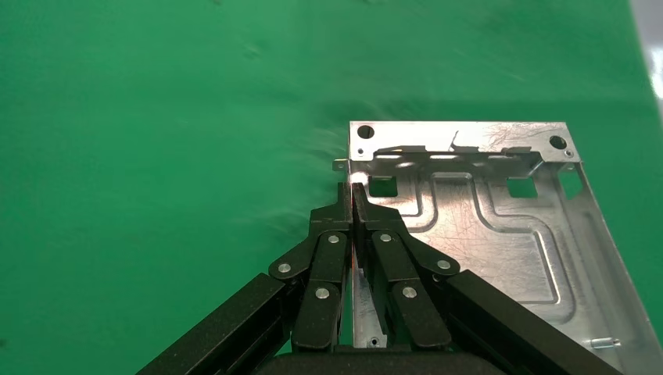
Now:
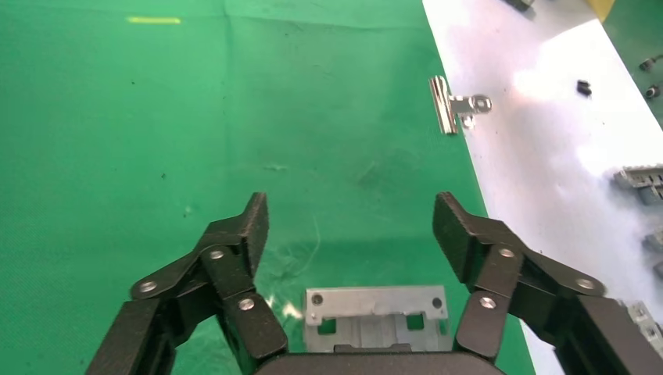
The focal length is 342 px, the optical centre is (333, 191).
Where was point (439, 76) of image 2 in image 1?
out of view
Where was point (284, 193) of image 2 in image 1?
[381, 33]
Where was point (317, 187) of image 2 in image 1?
[425, 27]
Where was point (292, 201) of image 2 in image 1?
[391, 44]
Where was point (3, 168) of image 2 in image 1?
out of view
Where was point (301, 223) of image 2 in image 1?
[405, 74]
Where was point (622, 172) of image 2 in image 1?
out of view
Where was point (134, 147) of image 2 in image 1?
out of view
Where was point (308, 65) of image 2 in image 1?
out of view
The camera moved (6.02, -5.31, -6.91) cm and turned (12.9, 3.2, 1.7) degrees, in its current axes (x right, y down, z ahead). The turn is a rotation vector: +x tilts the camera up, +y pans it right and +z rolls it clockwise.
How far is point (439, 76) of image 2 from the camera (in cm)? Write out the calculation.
In image 1: out of view, so can't triangulate
Depth by eye: about 39.9 cm
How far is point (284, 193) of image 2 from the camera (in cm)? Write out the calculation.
In image 1: (381, 33)
Lens distortion: small
Corrected for the turn = (381, 33) rotated by (-12.9, -3.2, -1.7) degrees = (356, 119)
Parallax in y = 119 - 193 = -74 px
Pixels from centre = 119 - 191 = -72 px
Depth = (focal length * move down - pixels from centre * move ahead) / parallax = (342 * (-5.31) - (-72) * (-6.91)) / (-74) = (-1816.02 - 497.52) / (-74) = -2313.54 / (-74) = 31.3 cm
